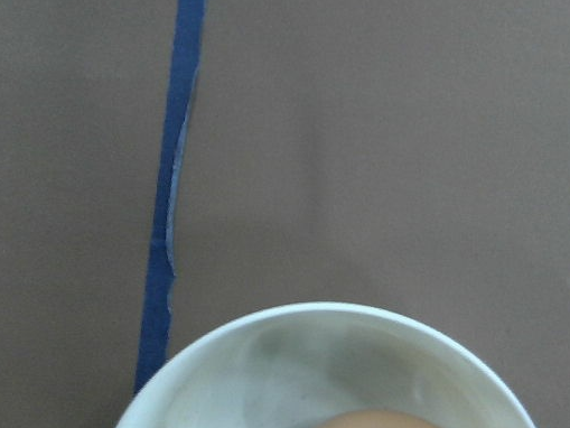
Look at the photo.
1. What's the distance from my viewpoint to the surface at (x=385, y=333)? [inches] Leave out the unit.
6.2
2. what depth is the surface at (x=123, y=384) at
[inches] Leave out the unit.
7.0
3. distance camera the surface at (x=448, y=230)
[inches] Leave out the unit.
7.1
